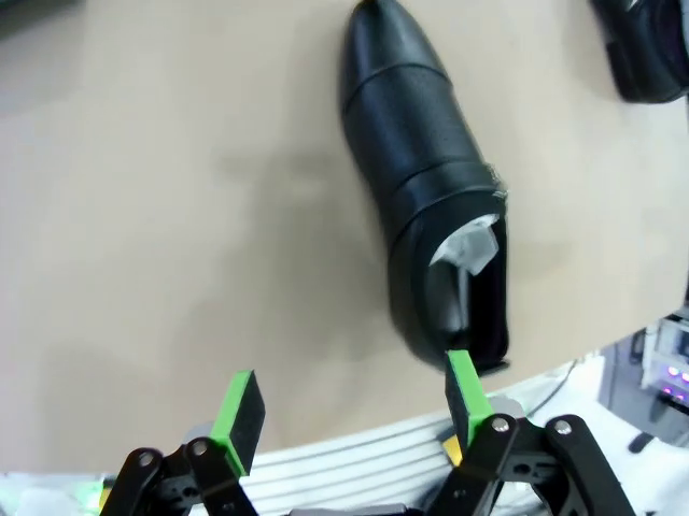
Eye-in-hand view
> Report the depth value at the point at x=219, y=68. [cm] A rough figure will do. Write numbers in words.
Twenty-four centimetres.
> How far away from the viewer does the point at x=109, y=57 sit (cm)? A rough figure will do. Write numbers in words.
Twenty-two centimetres.
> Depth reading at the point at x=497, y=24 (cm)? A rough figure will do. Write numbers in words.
Twenty-nine centimetres.
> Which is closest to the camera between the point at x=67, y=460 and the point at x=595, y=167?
The point at x=67, y=460.
